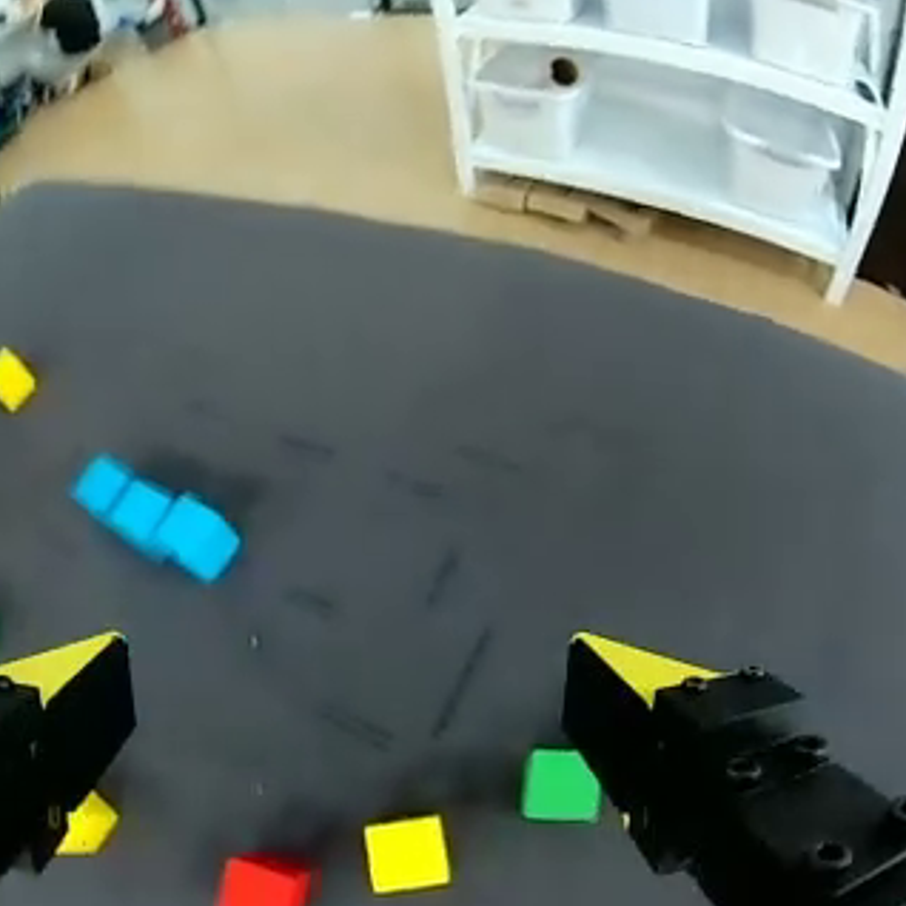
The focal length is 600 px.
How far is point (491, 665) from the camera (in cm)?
26.8
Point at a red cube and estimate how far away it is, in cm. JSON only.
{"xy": [266, 893], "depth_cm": 19.5}
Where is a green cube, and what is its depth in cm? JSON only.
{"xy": [562, 793], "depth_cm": 20.1}
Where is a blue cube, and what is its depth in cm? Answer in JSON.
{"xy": [200, 539], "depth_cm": 30.7}
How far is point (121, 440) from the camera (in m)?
0.39
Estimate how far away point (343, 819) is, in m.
0.24
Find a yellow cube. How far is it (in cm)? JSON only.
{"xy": [403, 850], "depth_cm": 20.0}
